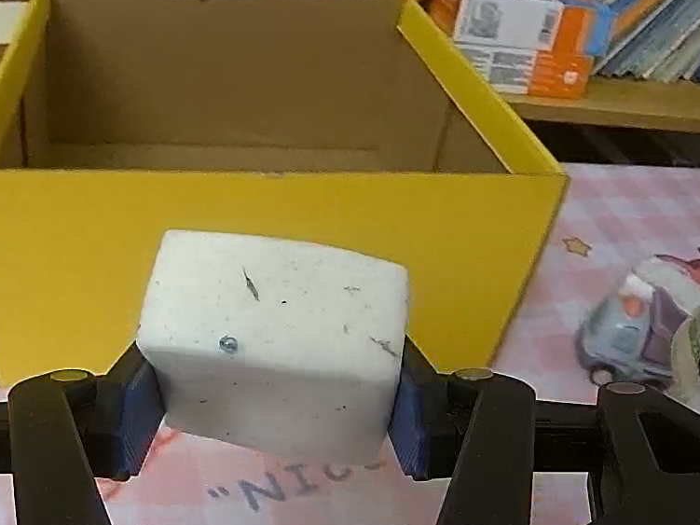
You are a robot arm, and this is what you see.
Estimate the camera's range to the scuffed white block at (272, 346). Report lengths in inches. 5 in, roughly.
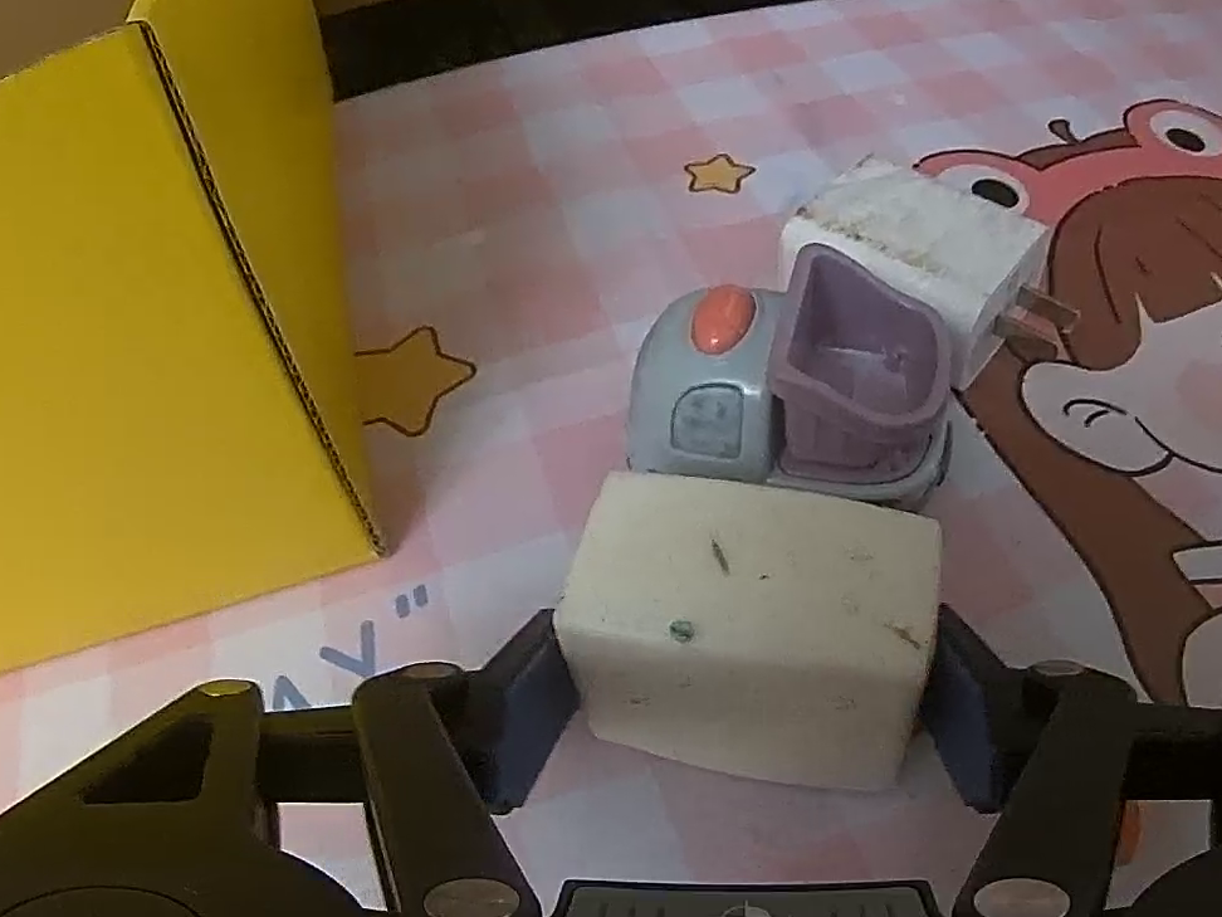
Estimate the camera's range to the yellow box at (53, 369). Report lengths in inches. 5 in, roughly.
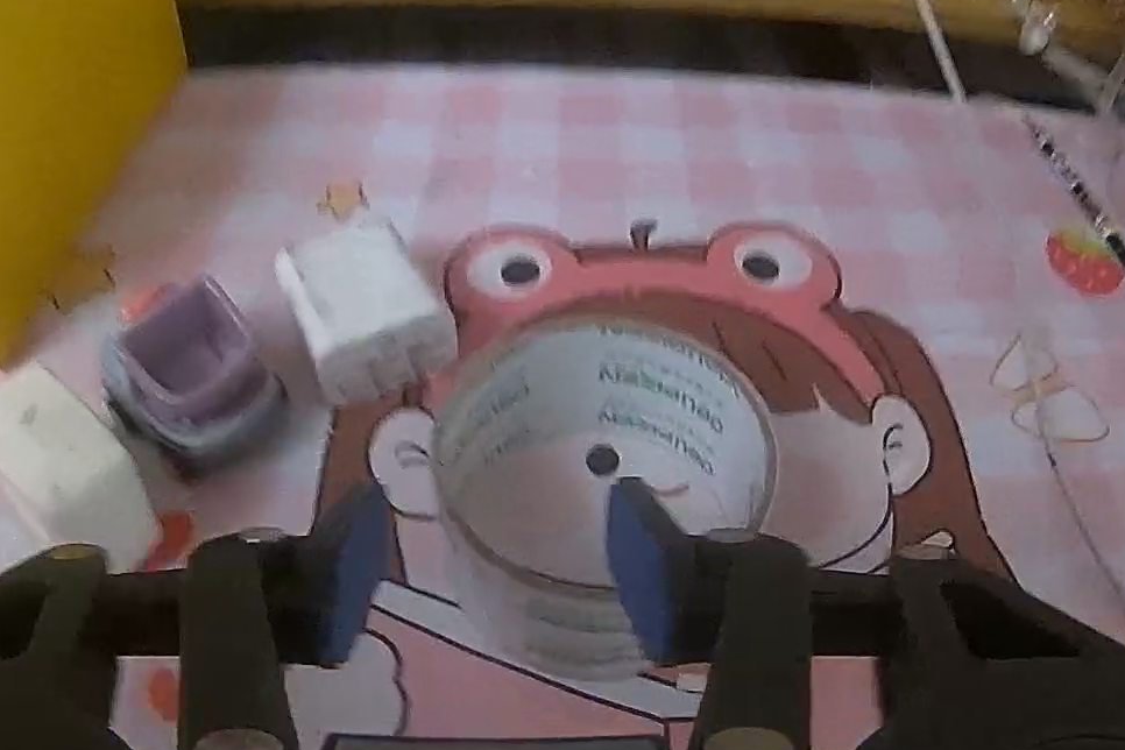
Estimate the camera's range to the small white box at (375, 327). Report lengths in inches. 10 in, roughly.
